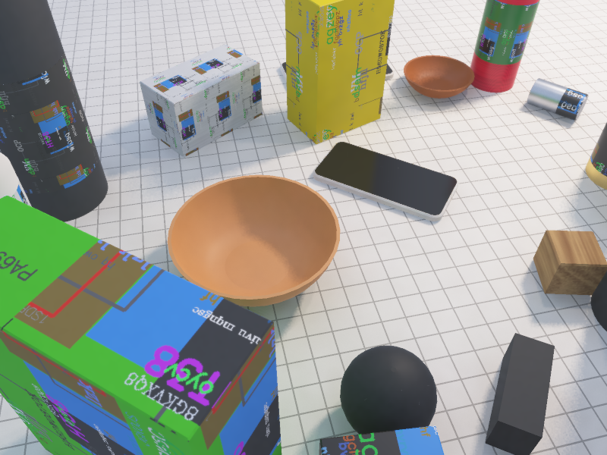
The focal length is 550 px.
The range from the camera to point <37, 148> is 48.5 cm.
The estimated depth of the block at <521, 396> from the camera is 38.1 cm.
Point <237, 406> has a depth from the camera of 22.8 cm.
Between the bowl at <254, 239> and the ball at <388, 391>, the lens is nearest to the ball.
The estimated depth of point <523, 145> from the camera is 63.9 cm.
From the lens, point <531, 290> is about 49.1 cm away.
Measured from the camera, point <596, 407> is 41.4 cm away.
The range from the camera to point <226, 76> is 60.7 cm.
